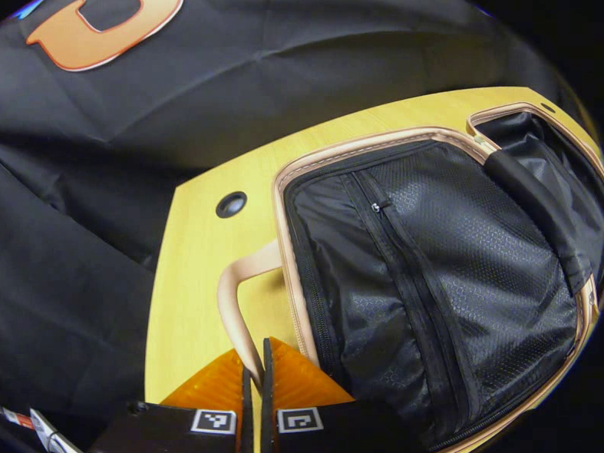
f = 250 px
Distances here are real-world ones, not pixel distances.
<question>What's the spatial distance between the spot at pixel column 345, row 346 and the spot at pixel column 204, row 90?</question>
<answer>about 41.7 centimeters</answer>
<question>The spot at pixel column 169, row 263: less than 41 centimeters from camera? Reply YES or NO.</question>
<answer>YES</answer>
<question>Can you tell how far the spot at pixel column 189, row 356 is from the camera?</question>
<answer>about 18.3 centimeters</answer>
<question>Where along the depth axis is the spot at pixel column 345, row 346, counting from the camera?</question>
<answer>about 13.3 centimeters</answer>
